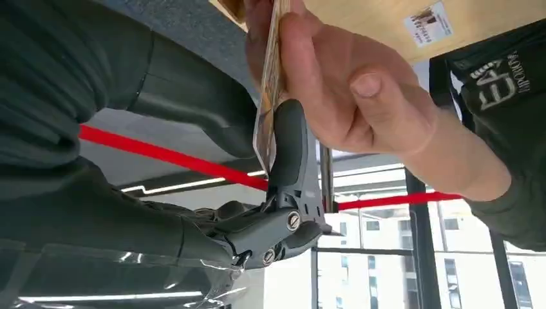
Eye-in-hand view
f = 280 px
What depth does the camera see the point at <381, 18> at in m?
0.41
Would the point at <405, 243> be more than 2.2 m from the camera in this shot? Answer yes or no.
yes
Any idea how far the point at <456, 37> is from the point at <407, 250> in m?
3.30
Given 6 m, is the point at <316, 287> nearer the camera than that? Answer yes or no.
yes
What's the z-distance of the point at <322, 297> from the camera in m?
3.59
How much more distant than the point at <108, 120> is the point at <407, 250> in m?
0.56
